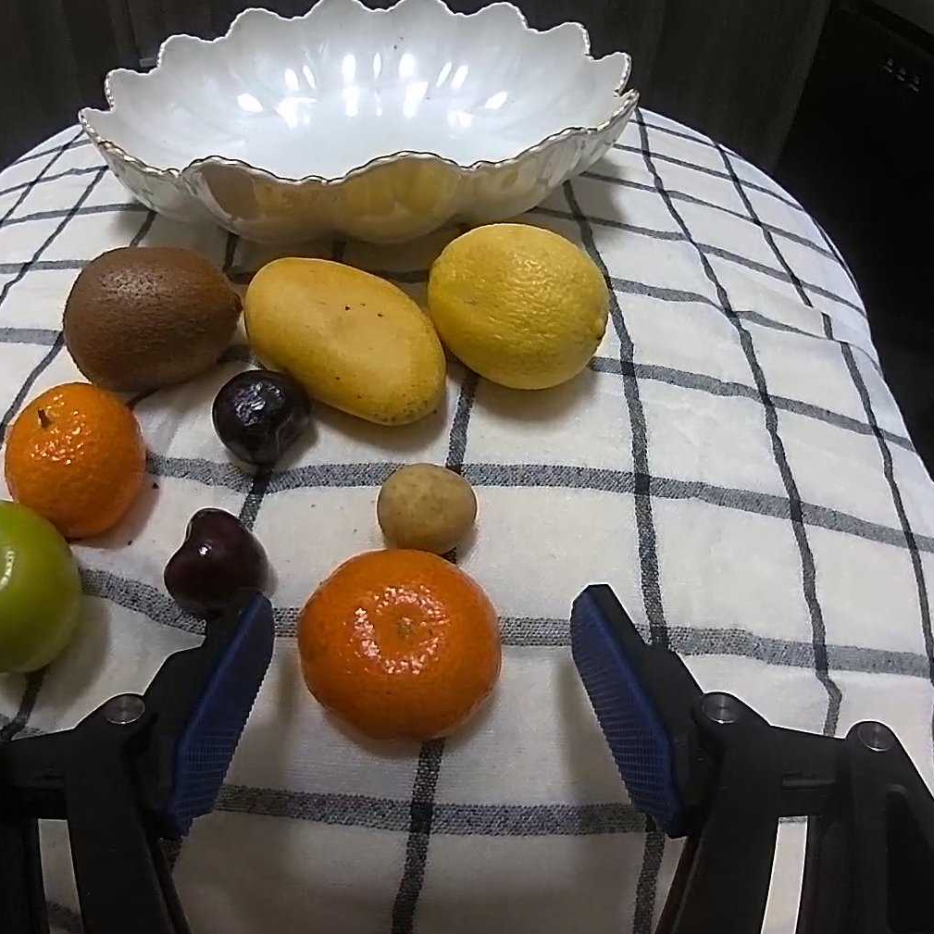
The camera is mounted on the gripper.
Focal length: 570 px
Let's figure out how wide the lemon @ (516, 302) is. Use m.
roughly 0.059 m
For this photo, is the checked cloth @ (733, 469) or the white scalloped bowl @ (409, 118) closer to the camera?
Should be the checked cloth.
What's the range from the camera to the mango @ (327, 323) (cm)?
Estimated at 17.2 cm.
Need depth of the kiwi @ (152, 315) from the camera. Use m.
Depth: 0.165 m.
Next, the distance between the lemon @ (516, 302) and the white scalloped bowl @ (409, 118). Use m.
About 0.231 m.
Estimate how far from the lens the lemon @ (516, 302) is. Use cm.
Approximately 16.3 cm.
